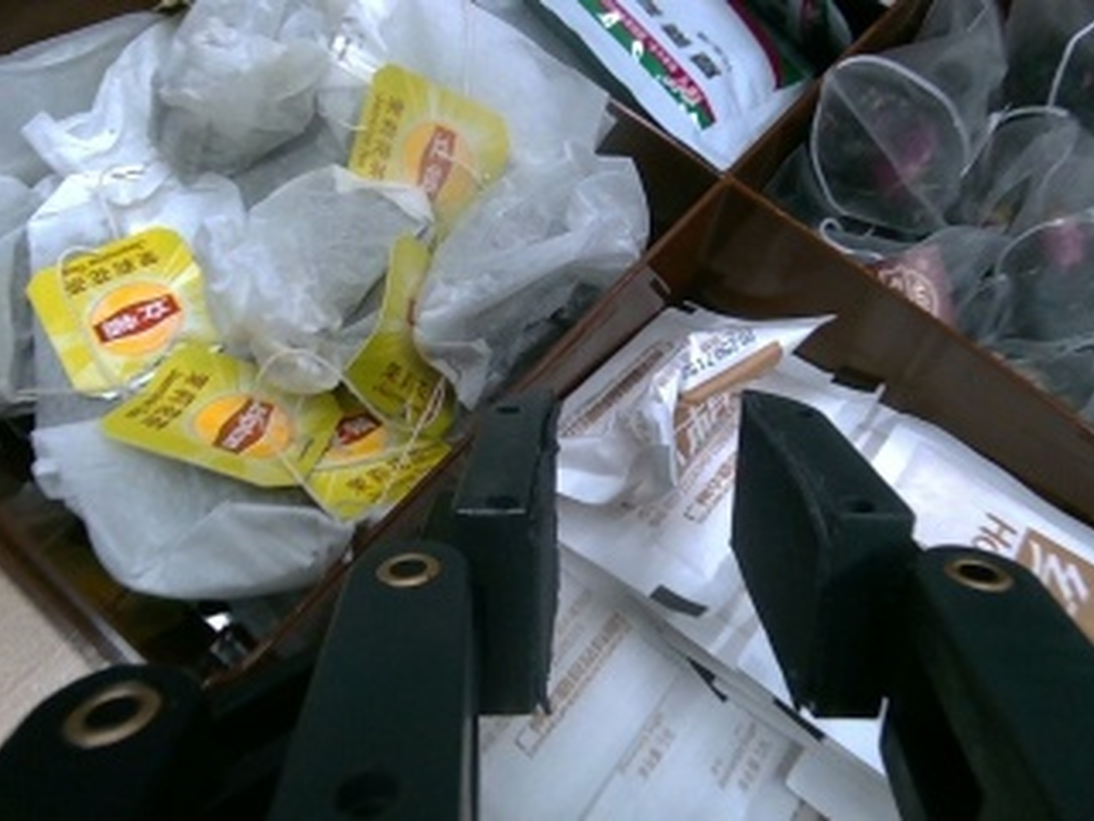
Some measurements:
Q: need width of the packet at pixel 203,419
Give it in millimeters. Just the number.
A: 31
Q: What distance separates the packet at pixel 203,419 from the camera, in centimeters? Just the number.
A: 12.4
